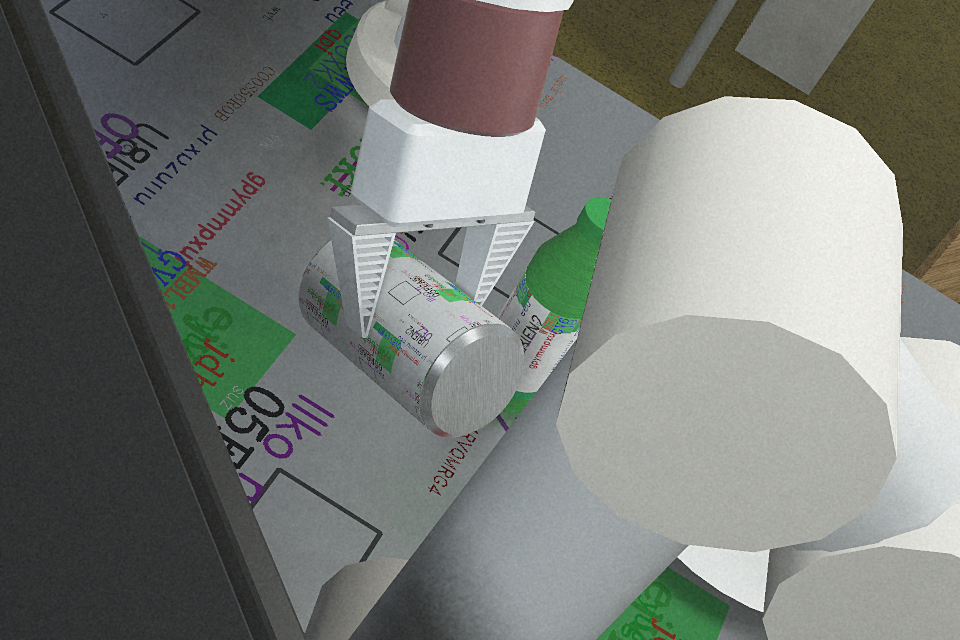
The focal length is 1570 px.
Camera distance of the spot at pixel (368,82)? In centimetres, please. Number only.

118.4

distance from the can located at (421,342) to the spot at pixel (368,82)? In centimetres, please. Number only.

44.8

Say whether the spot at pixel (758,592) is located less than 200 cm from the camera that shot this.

Yes

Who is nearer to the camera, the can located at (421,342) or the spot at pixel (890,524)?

spot at pixel (890,524)

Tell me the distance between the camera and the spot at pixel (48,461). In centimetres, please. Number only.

45.9

